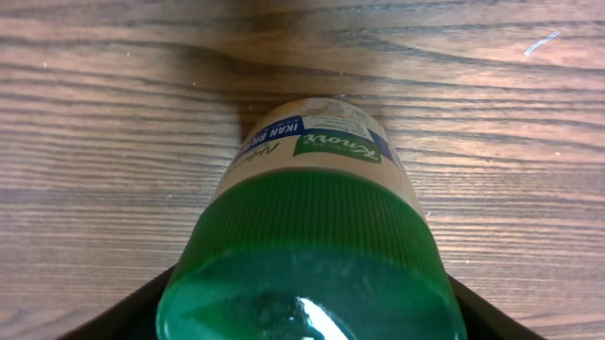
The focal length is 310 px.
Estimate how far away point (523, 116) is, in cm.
13.1
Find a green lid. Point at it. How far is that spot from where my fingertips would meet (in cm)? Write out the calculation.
Where the fingertips would meet: at (300, 279), depth ≈ 9.5 cm
Green lid: at (309, 263), depth ≈ 5.8 cm
Forward = object depth - fingertip depth = 5.8 - 9.5 = -3.7 cm
Right of the fingertips ≈ 0.2 cm
Down from the fingertips ≈ -1.6 cm
Straight-line distance = sqrt(forward^2 + right^2 + down^2) = sqrt((-3.7)^2 + 0.2^2 + (-1.6)^2) = 4.0 cm
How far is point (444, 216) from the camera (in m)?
0.158
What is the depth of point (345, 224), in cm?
6.3
